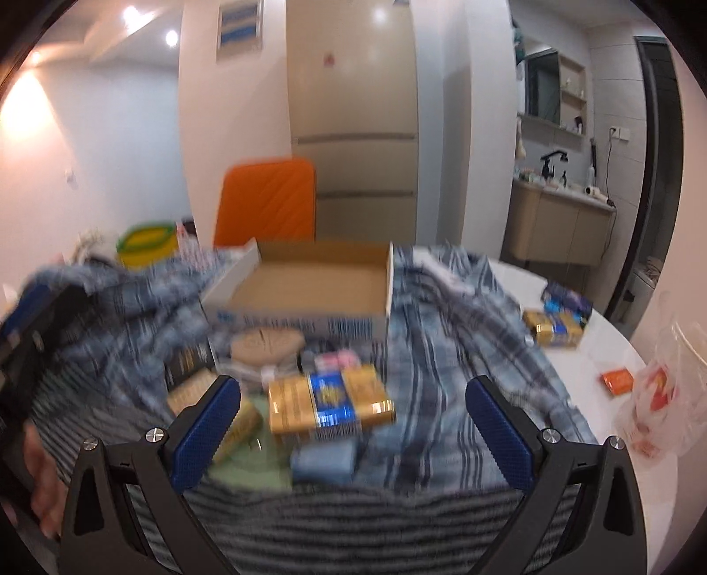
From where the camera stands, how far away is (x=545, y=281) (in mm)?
425

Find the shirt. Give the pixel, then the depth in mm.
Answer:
(446,354), 282 mm

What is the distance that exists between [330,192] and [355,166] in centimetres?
15.2

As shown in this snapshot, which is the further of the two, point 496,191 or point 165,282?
point 496,191

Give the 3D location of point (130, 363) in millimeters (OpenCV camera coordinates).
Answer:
(-272, 79, 240)

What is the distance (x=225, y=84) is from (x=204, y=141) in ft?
1.362

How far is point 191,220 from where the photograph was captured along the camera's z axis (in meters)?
2.683

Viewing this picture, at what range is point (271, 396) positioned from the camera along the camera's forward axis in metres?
0.184

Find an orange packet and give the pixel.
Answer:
[618,380]

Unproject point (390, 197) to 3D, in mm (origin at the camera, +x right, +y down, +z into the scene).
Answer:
(156, -428, 1091)

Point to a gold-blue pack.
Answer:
(331, 402)

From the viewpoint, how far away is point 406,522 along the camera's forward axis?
0.398 feet

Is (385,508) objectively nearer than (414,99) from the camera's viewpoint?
Yes

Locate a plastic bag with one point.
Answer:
(663, 402)

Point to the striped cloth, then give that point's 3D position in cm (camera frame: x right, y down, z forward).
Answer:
(353, 526), at (0.0, 12.5, 11.0)

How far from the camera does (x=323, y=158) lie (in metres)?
1.009

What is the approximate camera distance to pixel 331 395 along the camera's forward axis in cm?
18.8

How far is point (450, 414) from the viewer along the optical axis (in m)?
0.206

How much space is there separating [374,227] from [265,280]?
82.8cm

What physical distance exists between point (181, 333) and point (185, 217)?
350.9 cm

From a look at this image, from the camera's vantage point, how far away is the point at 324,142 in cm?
97.2

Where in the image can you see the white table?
(587, 354)
